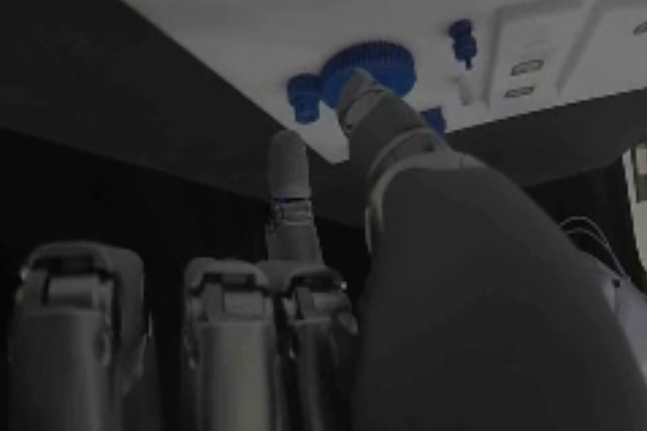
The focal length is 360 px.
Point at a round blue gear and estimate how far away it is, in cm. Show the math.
Location: (388, 63)
Edge pixels: (319, 79), (413, 64)
Apparent span = √((413 − 319)² + (79 − 64)²) = 95 px
True span ≈ 5.5 cm
Depth = focal length × true span ÷ apparent span = 360 × 5.5 ÷ 95 = 20.8 cm
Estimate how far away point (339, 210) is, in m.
0.572
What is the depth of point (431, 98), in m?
0.274
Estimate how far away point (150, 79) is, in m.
0.186
